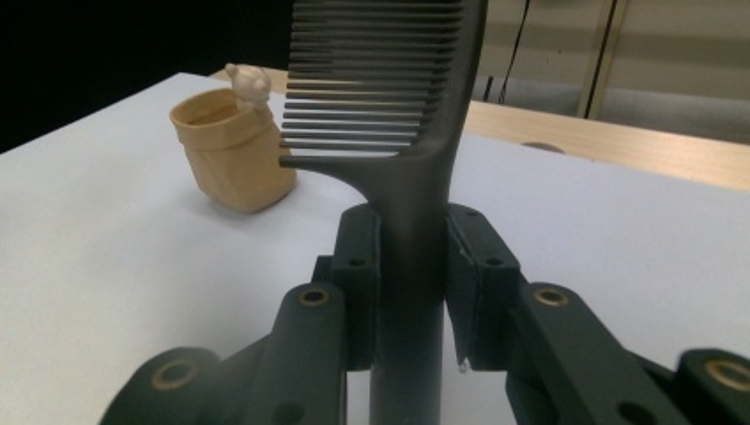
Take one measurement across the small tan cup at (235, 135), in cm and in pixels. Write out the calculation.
Real size ≈ 10.7 cm
Edges: (216, 90), (266, 207)
Size in pixels = √((266 - 216)² + (207 - 90)²) = 127 px
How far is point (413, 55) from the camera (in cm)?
8.3
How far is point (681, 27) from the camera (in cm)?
108.4
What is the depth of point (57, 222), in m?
0.338
